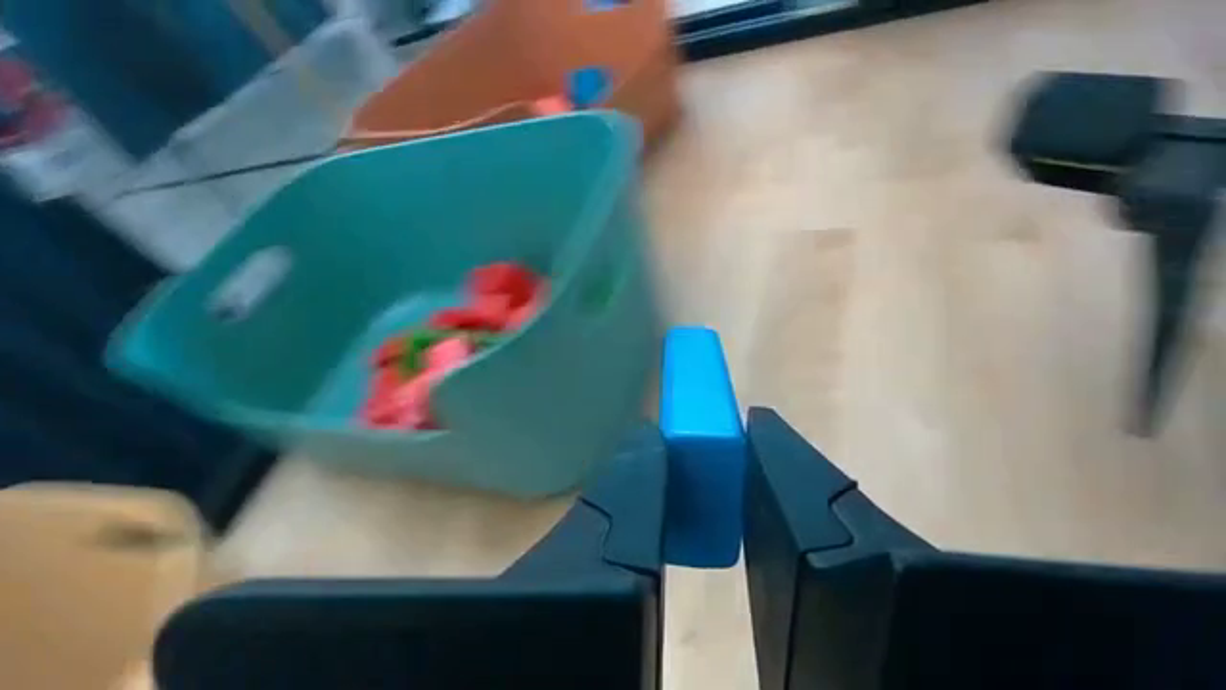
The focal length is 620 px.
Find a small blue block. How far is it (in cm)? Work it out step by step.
Pixel: (700, 414)
Edge pixels: (667, 448), (745, 445)
Size in pixels = √((745 - 667)² + (448 - 445)²) = 78 px
Physical size ≈ 1.2 cm
Distance from the camera = focal length · physical size / size in pixels = 620 · 1.2 / 78 = 9.5 cm
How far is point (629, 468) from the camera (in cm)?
8.4
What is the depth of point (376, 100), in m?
0.497
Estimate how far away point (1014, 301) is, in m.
0.304
